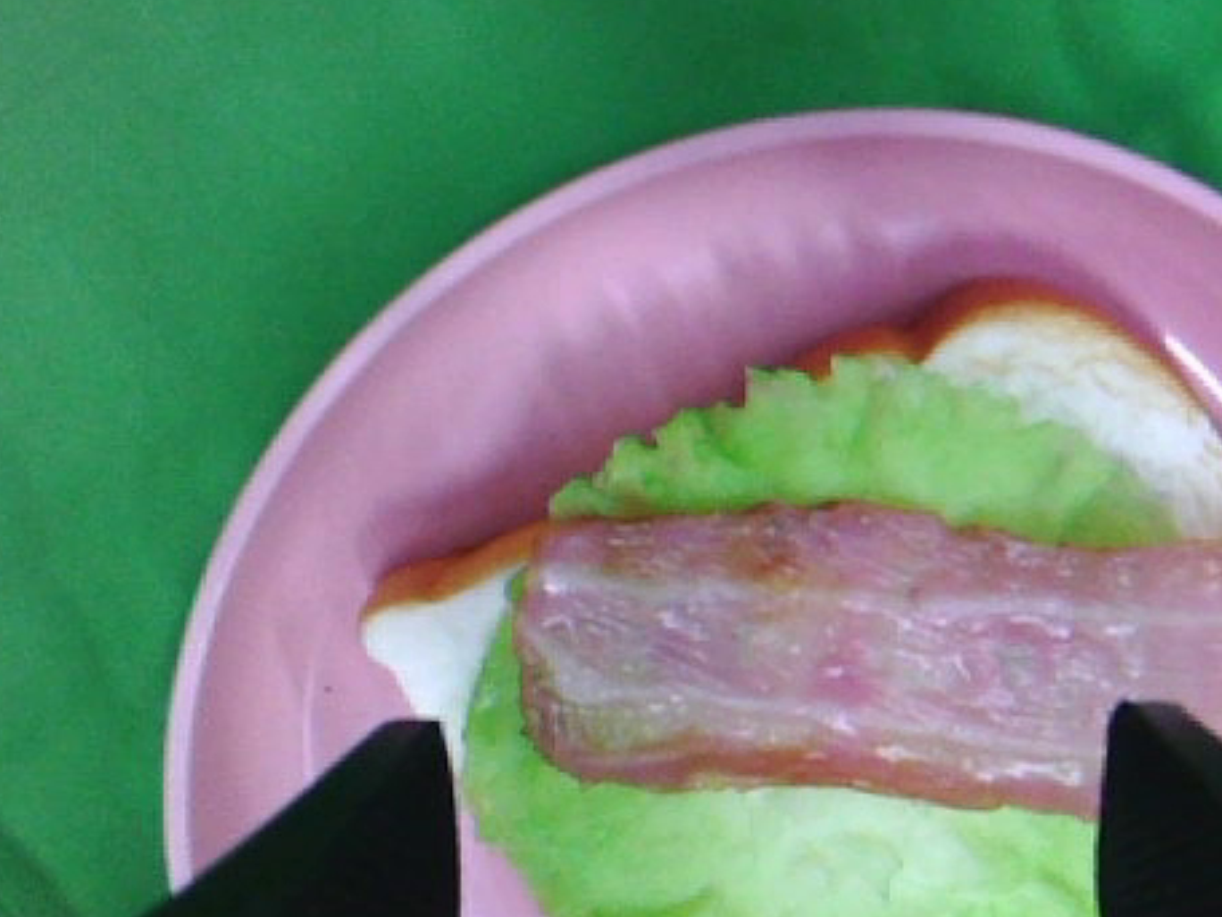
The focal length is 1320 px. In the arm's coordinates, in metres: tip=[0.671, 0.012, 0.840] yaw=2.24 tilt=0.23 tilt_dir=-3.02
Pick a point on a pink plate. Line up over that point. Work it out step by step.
Pink plate: at (617, 301)
Spot straight below the gripper: (698, 585)
Error right in the picture ≈ -0.011 m
Error up in the picture ≈ 0.041 m
Picture right, in the arm's axes = (cos(yaw), sin(yaw)) = (cos(2.24), sin(2.24)) = (-0.620, 0.784)
Picture up, in the arm's axes = (-sin(yaw), cos(yaw)) = (-0.784, -0.620)
Move = error right × picture right + error up × picture up = -0.011 × (-0.620, 0.784) + 0.041 × (-0.784, -0.620) = (-0.025, -0.034) m
Target = tip + move = (0.671, 0.012) + (-0.025, -0.034) = (0.646, -0.022) m
Distance to move = √((-0.025)² + (-0.034)²) = 0.042 m
Lined up already (within 0.02 m)? 0.042 ≥ 0.02, so no
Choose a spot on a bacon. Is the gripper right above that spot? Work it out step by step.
Bacon: at (842, 647)
Spot straight below the gripper: (698, 585)
Error right in the picture ≈ 0.022 m
Error up in the picture ≈ -0.010 m
Picture right, in the arm's axes = (cos(yaw), sin(yaw)) = (cos(2.24), sin(2.24)) = (-0.620, 0.784)
Picture up, in the arm's axes = (-sin(yaw), cos(yaw)) = (-0.784, -0.620)
Move = error right × picture right + error up × picture up = 0.022 × (-0.620, 0.784) + (-0.010) × (-0.784, -0.620) = (-0.006, 0.023) m
Target = tip + move = (0.671, 0.012) + (-0.006, 0.023) = (0.665, 0.035) m
Distance to move = √((-0.006)² + 0.023²) = 0.024 m
Lined up (within 0.02 m)? 0.024 ≥ 0.02, so no
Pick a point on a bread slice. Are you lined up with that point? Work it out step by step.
Bread slice: at (1016, 339)
Spot straight below the gripper: (698, 585)
Error right in the picture ≈ 0.049 m
Error up in the picture ≈ 0.036 m
Picture right, in the arm's axes = (cos(yaw), sin(yaw)) = (cos(2.24), sin(2.24)) = (-0.620, 0.784)
Picture up, in the arm's axes = (-sin(yaw), cos(yaw)) = (-0.784, -0.620)
Move = error right × picture right + error up × picture up = 0.049 × (-0.620, 0.784) + 0.036 × (-0.784, -0.620) = (-0.059, 0.016) m
Target = tip + move = (0.671, 0.012) + (-0.059, 0.016) = (0.612, 0.028) m
Distance to move = √((-0.059)² + 0.016²) = 0.061 m
Lined up (within 0.02 m)? 0.061 ≥ 0.02, so no
